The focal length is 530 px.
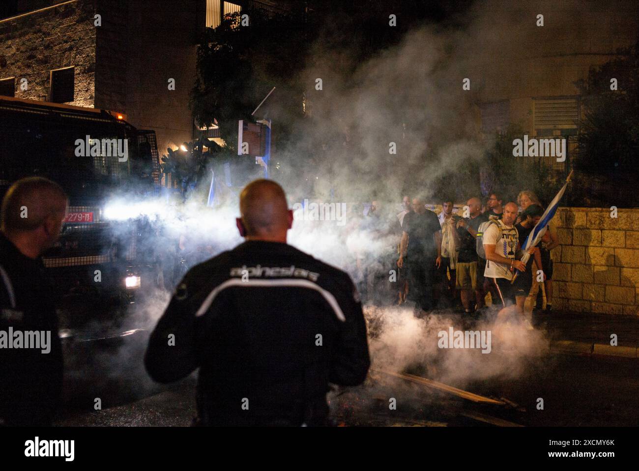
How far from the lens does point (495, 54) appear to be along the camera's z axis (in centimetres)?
1158

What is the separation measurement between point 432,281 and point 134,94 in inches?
387

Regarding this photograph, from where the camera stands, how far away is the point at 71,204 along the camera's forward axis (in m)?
5.79

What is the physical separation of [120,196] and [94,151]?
58 cm

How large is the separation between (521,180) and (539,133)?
5217 mm

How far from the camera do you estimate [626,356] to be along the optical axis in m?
6.29

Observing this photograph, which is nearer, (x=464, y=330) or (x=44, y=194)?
(x=44, y=194)

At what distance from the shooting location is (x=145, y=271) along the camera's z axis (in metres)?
6.47

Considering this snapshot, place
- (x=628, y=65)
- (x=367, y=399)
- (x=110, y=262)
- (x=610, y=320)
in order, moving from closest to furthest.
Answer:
(x=367, y=399), (x=110, y=262), (x=610, y=320), (x=628, y=65)

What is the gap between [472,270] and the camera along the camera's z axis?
8.01m

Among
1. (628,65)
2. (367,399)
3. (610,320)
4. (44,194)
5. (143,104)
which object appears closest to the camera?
(44,194)

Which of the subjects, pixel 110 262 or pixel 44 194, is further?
pixel 110 262

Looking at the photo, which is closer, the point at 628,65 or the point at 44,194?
the point at 44,194

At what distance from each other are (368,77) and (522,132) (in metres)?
4.14

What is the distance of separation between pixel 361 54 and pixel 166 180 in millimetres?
4955

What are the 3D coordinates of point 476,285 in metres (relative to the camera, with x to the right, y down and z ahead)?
(2.33, 0.75, 7.97)

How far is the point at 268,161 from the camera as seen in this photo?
7922mm

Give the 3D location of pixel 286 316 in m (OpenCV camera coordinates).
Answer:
(-0.11, 0.28, 1.83)

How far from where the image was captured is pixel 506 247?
677cm

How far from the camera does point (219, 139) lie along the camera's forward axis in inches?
635

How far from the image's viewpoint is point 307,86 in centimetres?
1110

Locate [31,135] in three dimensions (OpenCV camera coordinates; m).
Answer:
(-3.02, -1.05, 5.61)

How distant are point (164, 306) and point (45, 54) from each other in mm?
10581
